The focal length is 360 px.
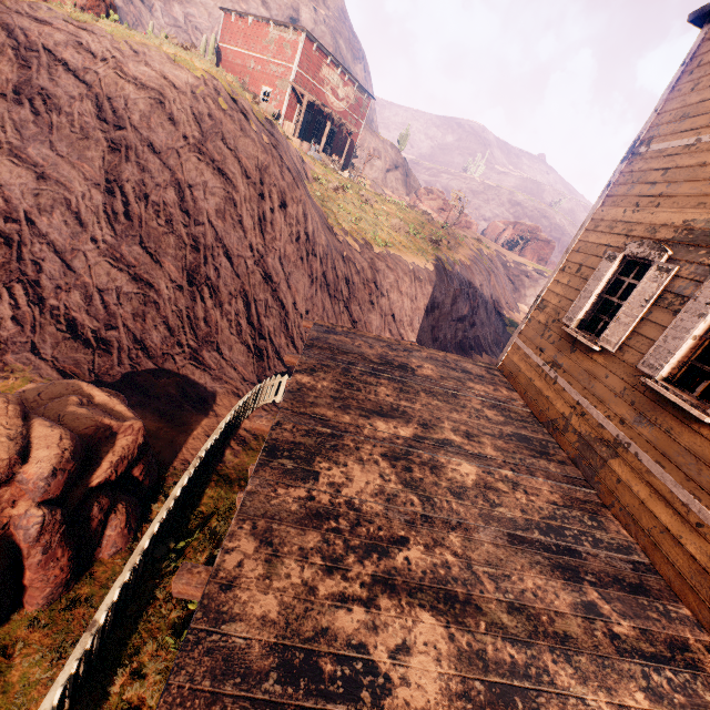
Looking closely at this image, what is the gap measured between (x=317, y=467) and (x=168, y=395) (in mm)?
7345

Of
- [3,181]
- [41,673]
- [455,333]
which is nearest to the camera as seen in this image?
[41,673]

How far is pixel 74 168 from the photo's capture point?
990cm

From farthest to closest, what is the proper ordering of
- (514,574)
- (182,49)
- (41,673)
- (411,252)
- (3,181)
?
1. (411,252)
2. (182,49)
3. (3,181)
4. (41,673)
5. (514,574)

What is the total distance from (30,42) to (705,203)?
55.4 feet

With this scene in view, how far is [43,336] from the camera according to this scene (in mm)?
8625

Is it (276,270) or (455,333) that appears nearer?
(276,270)

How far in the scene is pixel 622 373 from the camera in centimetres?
507

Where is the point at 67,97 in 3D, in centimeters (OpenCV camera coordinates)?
(-834, -748, 1029)

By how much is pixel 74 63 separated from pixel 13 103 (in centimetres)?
224

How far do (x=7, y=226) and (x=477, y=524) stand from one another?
12.2 meters

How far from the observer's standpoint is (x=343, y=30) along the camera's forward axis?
59.5 m

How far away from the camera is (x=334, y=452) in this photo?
4156 mm

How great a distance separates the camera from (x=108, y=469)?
18.6ft

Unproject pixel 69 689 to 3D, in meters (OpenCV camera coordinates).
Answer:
(-3.17, 3.72, 3.95)

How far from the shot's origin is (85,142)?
33.4 feet

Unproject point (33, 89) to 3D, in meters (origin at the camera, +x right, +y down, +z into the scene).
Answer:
(-9.07, -7.50, 10.02)

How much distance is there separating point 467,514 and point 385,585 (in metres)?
1.36

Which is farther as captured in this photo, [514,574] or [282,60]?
[282,60]

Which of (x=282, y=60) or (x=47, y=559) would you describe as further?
(x=282, y=60)

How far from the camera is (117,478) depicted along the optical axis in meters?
5.92

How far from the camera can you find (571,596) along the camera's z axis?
322cm

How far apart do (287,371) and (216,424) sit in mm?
3673
